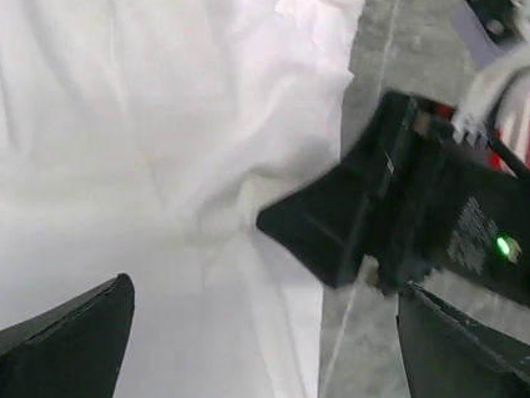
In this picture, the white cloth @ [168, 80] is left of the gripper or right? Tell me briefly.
Hmm, left.
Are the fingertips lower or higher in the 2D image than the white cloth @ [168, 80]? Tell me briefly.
The fingertips are lower in the 2D image.
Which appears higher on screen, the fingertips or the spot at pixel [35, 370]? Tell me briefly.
The fingertips are higher in the photo.
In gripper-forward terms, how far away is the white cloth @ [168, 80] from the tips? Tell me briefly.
Around 7.0 inches to go.
